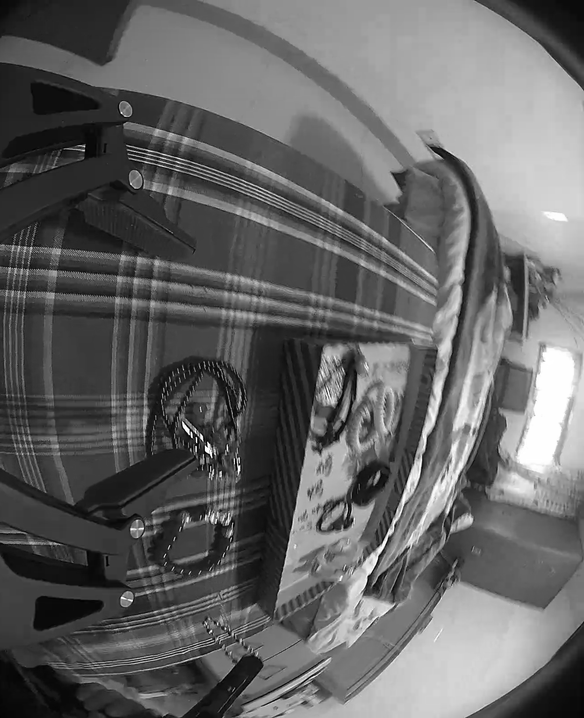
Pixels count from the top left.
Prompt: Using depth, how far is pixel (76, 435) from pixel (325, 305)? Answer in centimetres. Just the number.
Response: 18.7

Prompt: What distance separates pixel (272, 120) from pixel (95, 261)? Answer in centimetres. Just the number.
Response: 91.6

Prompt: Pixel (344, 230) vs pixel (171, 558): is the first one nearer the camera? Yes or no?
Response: no

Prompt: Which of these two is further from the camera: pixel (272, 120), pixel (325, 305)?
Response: pixel (272, 120)

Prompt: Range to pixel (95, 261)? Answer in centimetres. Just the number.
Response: 10.6

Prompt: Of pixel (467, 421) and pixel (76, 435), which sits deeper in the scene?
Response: pixel (467, 421)

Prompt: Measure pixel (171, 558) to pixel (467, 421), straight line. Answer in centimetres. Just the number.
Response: 124.1

